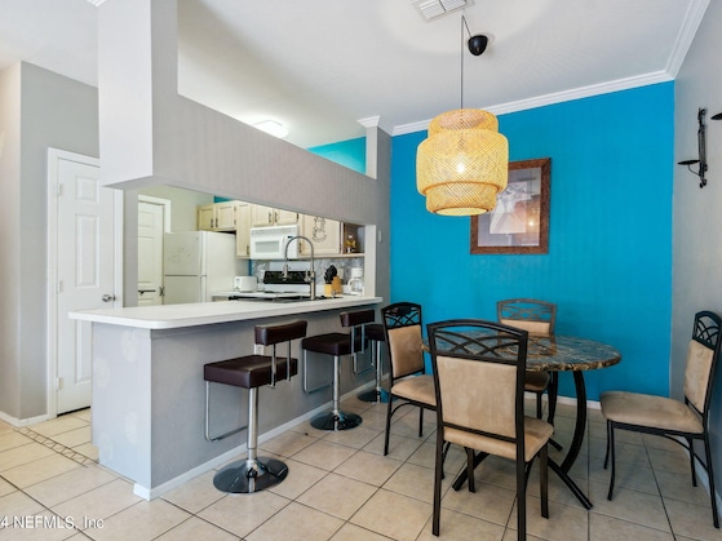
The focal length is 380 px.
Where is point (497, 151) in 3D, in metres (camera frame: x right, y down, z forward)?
(0.80, -0.69, 2.19)

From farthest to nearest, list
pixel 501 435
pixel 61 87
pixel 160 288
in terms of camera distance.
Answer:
pixel 160 288 > pixel 61 87 > pixel 501 435

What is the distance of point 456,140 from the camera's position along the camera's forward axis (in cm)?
215

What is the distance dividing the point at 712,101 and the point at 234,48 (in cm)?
315

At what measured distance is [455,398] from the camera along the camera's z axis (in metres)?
1.72

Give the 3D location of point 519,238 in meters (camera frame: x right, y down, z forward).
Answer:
(1.55, -0.31, 3.67)

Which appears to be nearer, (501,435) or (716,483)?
(501,435)

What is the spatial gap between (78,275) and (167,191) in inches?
95.2

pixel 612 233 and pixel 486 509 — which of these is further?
pixel 612 233

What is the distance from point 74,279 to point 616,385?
4.72 metres

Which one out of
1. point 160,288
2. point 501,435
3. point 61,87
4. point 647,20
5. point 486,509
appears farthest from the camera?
point 160,288

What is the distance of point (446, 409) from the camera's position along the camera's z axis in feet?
5.78

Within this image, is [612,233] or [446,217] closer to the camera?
[612,233]

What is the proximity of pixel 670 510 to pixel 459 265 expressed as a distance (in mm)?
2527

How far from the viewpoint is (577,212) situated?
11.3 ft

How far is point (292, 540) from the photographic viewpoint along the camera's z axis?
1731 millimetres

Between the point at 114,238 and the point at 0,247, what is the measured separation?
783 mm

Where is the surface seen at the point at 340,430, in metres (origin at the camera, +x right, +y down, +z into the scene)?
(-0.15, 1.23, 2.94)

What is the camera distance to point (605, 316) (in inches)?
130

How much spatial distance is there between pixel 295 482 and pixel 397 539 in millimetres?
726

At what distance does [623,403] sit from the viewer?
209 centimetres

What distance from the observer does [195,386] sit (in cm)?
229

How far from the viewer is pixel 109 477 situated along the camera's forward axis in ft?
7.45
